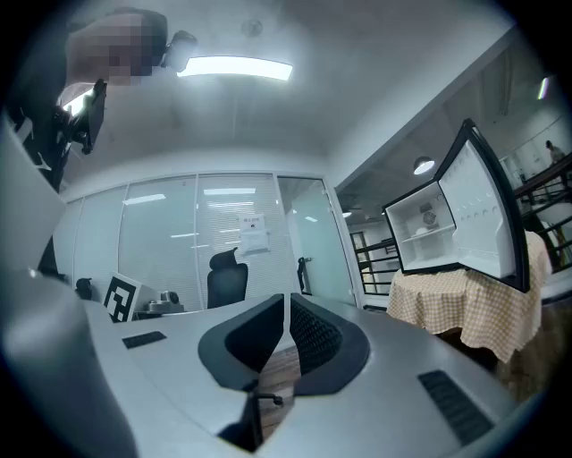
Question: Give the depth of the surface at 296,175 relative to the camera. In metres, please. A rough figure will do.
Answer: About 2.13 metres

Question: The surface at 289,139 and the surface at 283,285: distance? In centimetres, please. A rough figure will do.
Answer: About 255 centimetres

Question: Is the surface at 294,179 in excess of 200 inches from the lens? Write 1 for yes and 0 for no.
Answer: 0

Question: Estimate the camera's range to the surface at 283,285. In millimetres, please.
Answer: About 1575 millimetres

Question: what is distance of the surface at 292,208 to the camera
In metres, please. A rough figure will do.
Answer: About 2.56 metres

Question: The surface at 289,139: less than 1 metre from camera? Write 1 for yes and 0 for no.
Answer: 0

